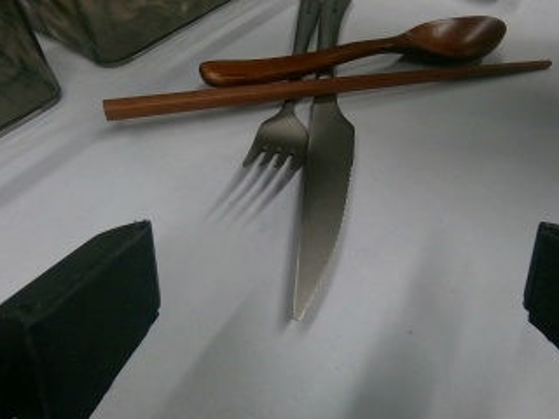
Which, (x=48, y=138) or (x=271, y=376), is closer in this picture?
(x=271, y=376)

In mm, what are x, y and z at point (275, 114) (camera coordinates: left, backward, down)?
(2, -184, -46)

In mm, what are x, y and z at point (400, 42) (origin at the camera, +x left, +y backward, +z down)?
(-66, -202, -91)

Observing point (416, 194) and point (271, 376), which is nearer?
point (271, 376)

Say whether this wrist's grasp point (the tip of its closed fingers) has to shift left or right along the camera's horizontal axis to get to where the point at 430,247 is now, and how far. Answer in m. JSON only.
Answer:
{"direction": "right", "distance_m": 0.041}

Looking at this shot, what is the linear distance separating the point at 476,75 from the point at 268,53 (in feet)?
0.393

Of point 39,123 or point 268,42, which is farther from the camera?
point 268,42

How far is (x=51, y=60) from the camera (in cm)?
19.9

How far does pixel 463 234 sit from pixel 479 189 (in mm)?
28

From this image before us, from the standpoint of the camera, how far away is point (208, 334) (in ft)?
0.399

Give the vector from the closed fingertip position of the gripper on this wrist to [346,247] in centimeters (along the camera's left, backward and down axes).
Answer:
(-0.8, -3.0, 0.7)

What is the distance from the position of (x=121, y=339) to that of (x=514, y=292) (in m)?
0.131

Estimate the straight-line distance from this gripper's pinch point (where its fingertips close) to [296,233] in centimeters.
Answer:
3.5

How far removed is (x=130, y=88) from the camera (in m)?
0.191

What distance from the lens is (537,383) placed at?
11.5 cm

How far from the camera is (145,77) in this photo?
0.196 metres

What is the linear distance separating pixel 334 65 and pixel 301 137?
0.051 m

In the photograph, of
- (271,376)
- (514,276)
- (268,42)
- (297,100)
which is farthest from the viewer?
(268,42)

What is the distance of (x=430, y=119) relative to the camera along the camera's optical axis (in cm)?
18.8

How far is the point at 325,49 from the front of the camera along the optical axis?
193 mm

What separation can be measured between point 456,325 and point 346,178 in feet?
0.226

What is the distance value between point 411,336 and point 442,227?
0.161 ft

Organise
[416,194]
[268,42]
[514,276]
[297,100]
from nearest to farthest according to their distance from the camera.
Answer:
[514,276]
[416,194]
[297,100]
[268,42]

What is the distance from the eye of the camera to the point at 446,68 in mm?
206

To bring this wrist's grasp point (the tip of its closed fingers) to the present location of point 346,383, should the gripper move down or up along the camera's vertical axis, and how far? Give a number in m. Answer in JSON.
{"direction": "down", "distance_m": 0.045}

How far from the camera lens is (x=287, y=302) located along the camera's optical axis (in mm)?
128

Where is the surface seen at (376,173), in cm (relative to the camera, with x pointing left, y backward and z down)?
(-4.3, -16.5, -1.6)
